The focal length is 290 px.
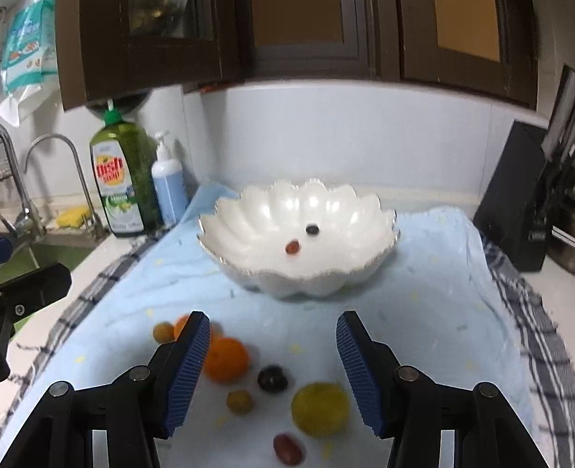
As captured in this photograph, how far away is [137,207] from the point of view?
0.486 m

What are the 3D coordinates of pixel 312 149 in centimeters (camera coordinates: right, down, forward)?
(4.6, -15.3, 51.4)

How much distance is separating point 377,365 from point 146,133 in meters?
0.594

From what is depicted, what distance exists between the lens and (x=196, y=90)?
1.626 ft

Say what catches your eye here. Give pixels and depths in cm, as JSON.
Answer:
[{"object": "yellow fruit", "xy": [320, 409], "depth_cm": 19.1}, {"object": "black knife block", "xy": [519, 207], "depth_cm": 34.2}, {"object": "red grape", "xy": [287, 448], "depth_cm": 18.4}]

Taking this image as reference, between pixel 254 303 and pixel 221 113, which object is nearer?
pixel 254 303

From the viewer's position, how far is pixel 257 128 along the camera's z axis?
503 mm

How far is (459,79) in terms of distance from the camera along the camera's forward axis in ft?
1.500

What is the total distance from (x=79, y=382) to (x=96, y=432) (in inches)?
2.85

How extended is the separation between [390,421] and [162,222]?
56.2 cm

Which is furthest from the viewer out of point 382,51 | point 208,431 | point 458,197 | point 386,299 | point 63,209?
point 63,209

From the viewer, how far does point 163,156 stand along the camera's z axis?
486 mm

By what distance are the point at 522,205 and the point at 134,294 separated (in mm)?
590

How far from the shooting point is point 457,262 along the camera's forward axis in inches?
15.82

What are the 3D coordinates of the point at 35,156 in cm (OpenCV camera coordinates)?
(-71.1, -22.5, 56.8)

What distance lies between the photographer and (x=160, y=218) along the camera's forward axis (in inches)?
21.19

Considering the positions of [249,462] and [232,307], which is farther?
[232,307]

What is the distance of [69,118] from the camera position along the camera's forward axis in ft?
1.672
